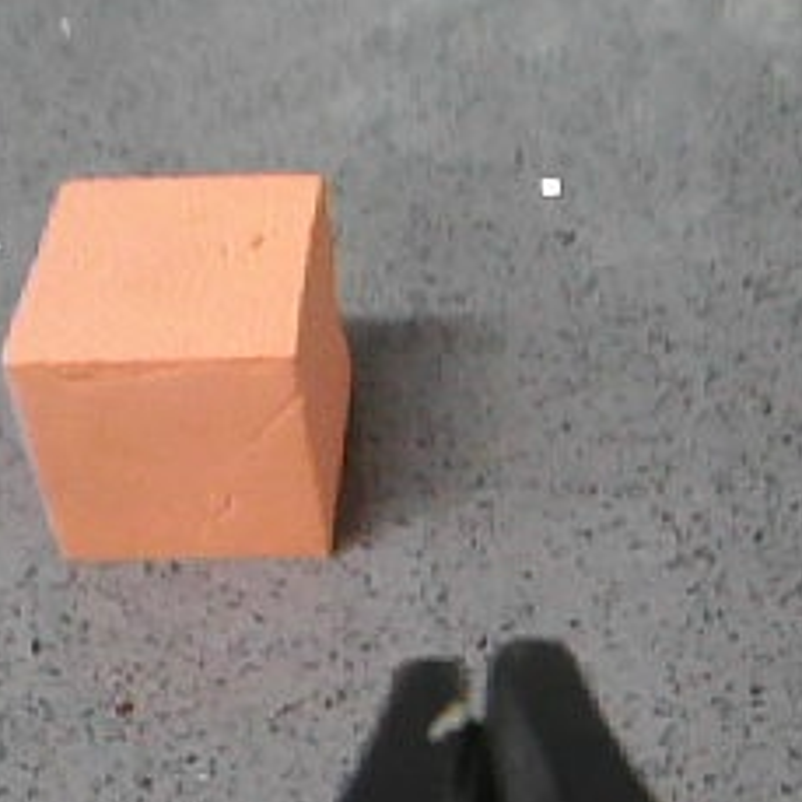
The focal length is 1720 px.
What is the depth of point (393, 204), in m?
0.477
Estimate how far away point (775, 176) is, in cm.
47.7
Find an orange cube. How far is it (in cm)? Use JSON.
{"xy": [180, 372], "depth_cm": 34.6}
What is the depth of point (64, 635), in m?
0.369
